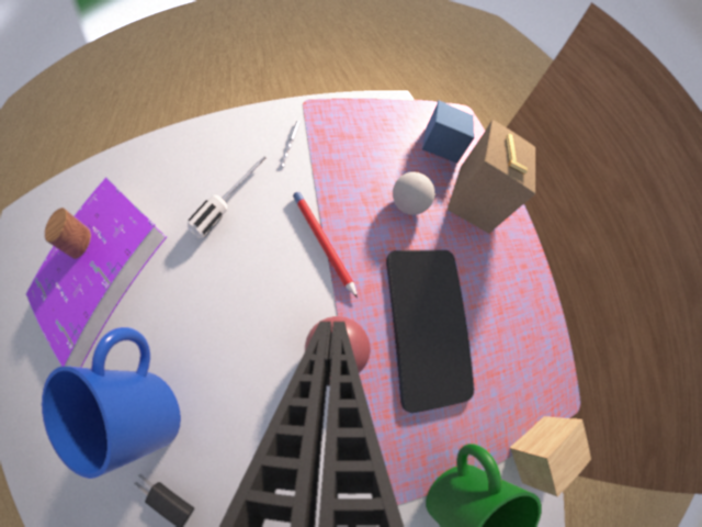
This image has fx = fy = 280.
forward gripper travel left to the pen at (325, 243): 0.13 meters
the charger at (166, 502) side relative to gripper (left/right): Left
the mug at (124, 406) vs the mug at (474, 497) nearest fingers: The mug at (124, 406)
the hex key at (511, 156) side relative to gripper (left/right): Right
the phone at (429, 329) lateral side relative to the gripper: Right
